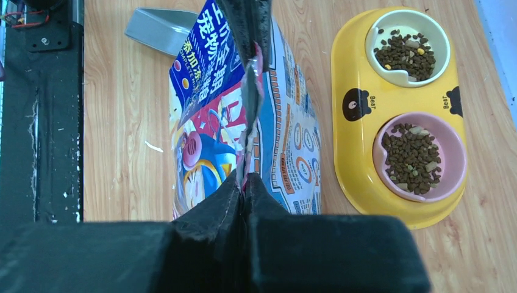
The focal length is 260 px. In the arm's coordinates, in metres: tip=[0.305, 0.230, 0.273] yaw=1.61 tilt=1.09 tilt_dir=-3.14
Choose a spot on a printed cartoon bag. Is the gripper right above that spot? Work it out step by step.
Printed cartoon bag: at (272, 144)
Going straight down, the gripper lands at: (242, 192)
Error right in the picture ~ 0.018 m
Error up in the picture ~ 0.023 m
Picture right, in the arm's axes = (cos(yaw), sin(yaw)) = (cos(1.61), sin(1.61)) = (-0.039, 0.999)
Picture up, in the arm's axes = (-sin(yaw), cos(yaw)) = (-0.999, -0.039)
Move = error right * picture right + error up * picture up = 0.018 * (-0.039, 0.999) + 0.023 * (-0.999, -0.039) = (-0.024, 0.017) m
Target = tip + move = (0.305, 0.230) + (-0.024, 0.017) = (0.281, 0.247) m
Distance to move = sqrt((-0.024)**2 + 0.017**2) = 0.029 m
Lined up (within 0.02 m)? 0.029 >= 0.02, so no
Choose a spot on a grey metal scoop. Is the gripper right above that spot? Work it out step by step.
Grey metal scoop: at (158, 27)
Going straight down, the gripper lands at: (242, 192)
Error right in the picture ~ -0.141 m
Error up in the picture ~ 0.268 m
Picture right, in the arm's axes = (cos(yaw), sin(yaw)) = (cos(1.61), sin(1.61)) = (-0.039, 0.999)
Picture up, in the arm's axes = (-sin(yaw), cos(yaw)) = (-0.999, -0.039)
Move = error right * picture right + error up * picture up = -0.141 * (-0.039, 0.999) + 0.268 * (-0.999, -0.039) = (-0.262, -0.151) m
Target = tip + move = (0.305, 0.230) + (-0.262, -0.151) = (0.043, 0.079) m
Distance to move = sqrt((-0.262)**2 + (-0.151)**2) = 0.302 m
Lined up (within 0.02 m)? 0.302 >= 0.02, so no
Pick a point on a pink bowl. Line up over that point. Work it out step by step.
Pink bowl: at (447, 140)
Going straight down, the gripper lands at: (242, 192)
Error right in the picture ~ 0.301 m
Error up in the picture ~ 0.071 m
Picture right, in the arm's axes = (cos(yaw), sin(yaw)) = (cos(1.61), sin(1.61)) = (-0.039, 0.999)
Picture up, in the arm's axes = (-sin(yaw), cos(yaw)) = (-0.999, -0.039)
Move = error right * picture right + error up * picture up = 0.301 * (-0.039, 0.999) + 0.071 * (-0.999, -0.039) = (-0.083, 0.298) m
Target = tip + move = (0.305, 0.230) + (-0.083, 0.298) = (0.222, 0.528) m
Distance to move = sqrt((-0.083)**2 + 0.298**2) = 0.309 m
Already lined up (within 0.02 m)? 0.309 >= 0.02, so no
